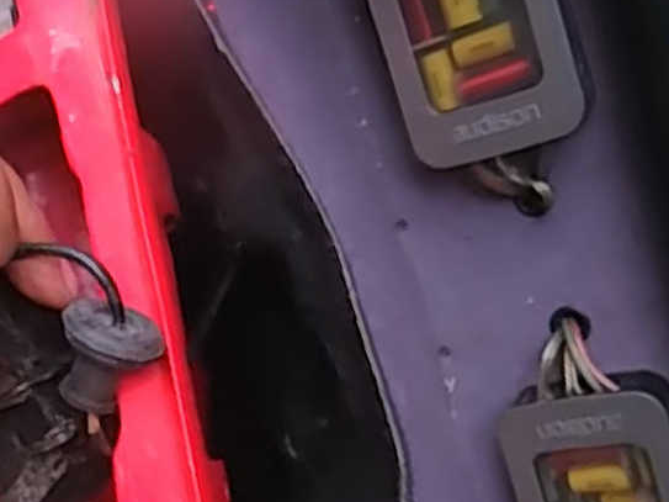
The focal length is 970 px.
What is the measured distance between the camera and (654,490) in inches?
20.56

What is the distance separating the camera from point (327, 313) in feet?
0.948

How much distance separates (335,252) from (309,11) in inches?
11.13

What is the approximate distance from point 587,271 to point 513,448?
0.104 metres

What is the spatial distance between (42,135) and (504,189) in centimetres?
25.5

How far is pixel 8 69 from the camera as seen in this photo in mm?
290

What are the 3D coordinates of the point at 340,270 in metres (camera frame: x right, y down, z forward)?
(0.002, 0.006, 0.283)

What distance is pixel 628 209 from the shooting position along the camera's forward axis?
514mm

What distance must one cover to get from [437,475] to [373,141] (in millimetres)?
190

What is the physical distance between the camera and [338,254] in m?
0.283

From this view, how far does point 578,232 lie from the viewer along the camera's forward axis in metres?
0.527

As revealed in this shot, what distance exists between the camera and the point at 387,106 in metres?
0.558

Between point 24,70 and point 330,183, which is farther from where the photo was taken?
point 330,183

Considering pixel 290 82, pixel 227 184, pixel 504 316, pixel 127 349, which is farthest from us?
pixel 504 316

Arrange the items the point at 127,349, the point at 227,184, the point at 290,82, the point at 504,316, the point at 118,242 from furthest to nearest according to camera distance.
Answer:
1. the point at 504,316
2. the point at 290,82
3. the point at 227,184
4. the point at 118,242
5. the point at 127,349

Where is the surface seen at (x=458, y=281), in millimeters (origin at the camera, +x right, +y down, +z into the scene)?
(71, 18, 562)

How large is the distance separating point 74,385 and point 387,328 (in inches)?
11.15

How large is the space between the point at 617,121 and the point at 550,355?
5.15 inches

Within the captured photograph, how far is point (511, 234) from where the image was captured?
0.539 meters

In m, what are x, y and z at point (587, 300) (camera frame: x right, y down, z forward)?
(0.136, 0.027, 0.535)

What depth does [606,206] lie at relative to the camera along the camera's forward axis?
1.700 feet

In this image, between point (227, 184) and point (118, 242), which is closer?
point (118, 242)

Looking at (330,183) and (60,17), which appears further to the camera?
(330,183)
